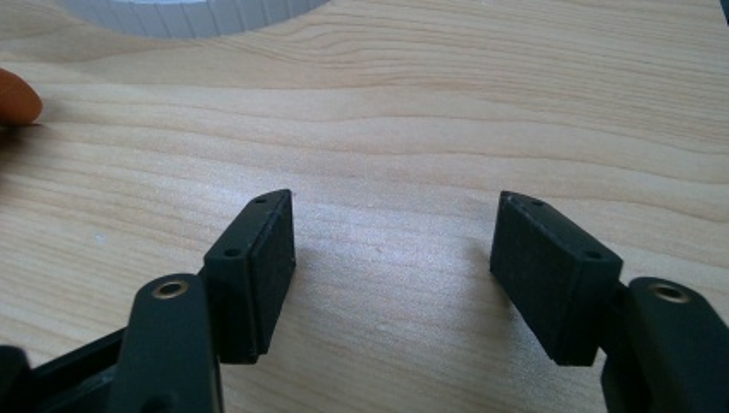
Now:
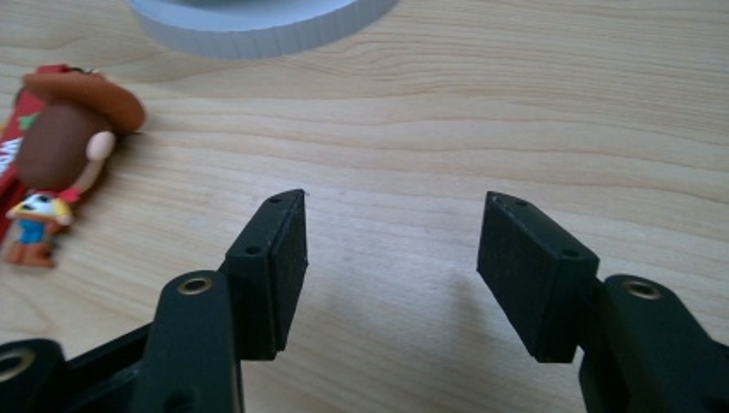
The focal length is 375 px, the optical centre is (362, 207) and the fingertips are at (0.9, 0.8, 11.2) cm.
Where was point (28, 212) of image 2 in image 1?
out of view
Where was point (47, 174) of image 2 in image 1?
out of view
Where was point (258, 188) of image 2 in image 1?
[182, 195]
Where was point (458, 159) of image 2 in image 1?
[418, 164]
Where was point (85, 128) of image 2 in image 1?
out of view
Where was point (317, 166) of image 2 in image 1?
[256, 169]
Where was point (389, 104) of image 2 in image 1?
[342, 97]
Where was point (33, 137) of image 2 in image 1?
out of view
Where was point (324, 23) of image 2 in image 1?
out of view
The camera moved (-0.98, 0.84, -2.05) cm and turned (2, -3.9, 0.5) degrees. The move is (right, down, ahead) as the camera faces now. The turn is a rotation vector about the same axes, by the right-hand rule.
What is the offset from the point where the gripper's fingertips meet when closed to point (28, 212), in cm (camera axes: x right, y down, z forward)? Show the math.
Same point in image 1: out of view, so can't triangulate
Estimated depth ≈ 12.6 cm
Right of the camera ≈ -11.4 cm
Down from the camera ≈ 0.2 cm
From the fingertips = (right, down, depth) - fingertips = (-11.4, 0.2, 12.6) - (0.9, 0.8, 11.2) = (-12.3, -0.6, 1.4) cm
Would the fingertips close on that exact spot? no
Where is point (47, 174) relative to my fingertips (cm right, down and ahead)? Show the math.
Same point in image 1: out of view, so can't triangulate
Estimated depth ≈ 12.7 cm
Right of the camera = (x - centre x) × depth / focal length = (47 - 362) × 12.7 / 375 = -10.7 cm
Down from the camera = (y - centre y) × depth / focal length = (174 - 207) × 12.7 / 375 = -1.1 cm
From the fingertips = (right, down, depth) - fingertips = (-10.7, -1.1, 12.7) - (0.9, 0.8, 11.2) = (-11.6, -1.9, 1.5) cm
Would the fingertips close on that exact spot? no
